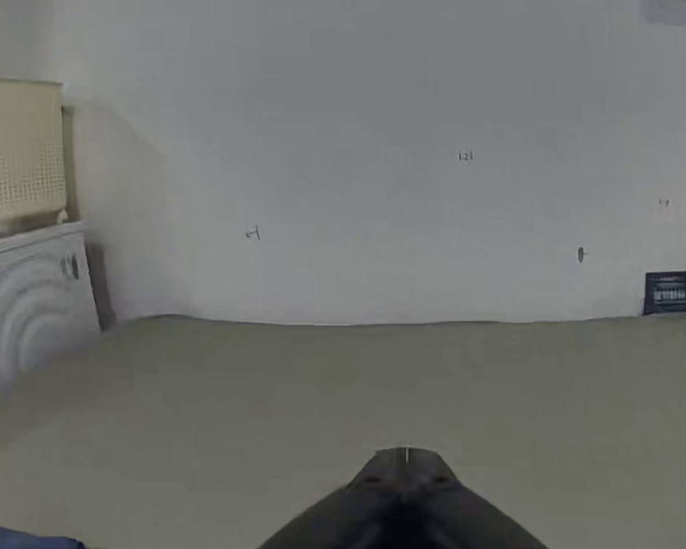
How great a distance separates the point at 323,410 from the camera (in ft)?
2.53

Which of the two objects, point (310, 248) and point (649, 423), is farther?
point (310, 248)

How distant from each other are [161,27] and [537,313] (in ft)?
4.96

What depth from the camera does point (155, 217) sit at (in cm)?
138.3

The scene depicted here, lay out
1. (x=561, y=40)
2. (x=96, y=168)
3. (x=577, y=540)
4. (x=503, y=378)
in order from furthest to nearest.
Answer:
(x=96, y=168), (x=561, y=40), (x=503, y=378), (x=577, y=540)

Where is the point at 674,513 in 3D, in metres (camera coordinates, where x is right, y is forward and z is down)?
(0.400, 0.375, 0.306)

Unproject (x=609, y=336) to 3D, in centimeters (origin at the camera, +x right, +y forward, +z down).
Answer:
(66.8, 94.8, 16.0)

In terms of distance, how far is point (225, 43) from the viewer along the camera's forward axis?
1.20m

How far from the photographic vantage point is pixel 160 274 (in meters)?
1.42

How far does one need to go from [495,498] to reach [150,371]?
2.674 ft

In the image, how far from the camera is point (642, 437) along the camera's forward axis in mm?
537

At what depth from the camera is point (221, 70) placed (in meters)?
1.22

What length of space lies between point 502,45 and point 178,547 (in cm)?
130.0

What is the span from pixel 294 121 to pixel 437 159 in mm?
428

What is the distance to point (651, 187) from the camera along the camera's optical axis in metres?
1.02

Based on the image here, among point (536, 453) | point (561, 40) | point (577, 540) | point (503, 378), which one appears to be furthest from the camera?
point (561, 40)

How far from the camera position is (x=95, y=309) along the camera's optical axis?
1.36 metres

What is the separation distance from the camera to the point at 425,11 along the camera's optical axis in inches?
41.72

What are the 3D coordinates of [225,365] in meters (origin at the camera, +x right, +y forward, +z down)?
(-0.281, 0.994, 0.213)

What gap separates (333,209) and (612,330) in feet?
2.77

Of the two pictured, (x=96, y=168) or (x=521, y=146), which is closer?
(x=521, y=146)

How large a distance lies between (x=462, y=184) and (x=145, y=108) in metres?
1.06
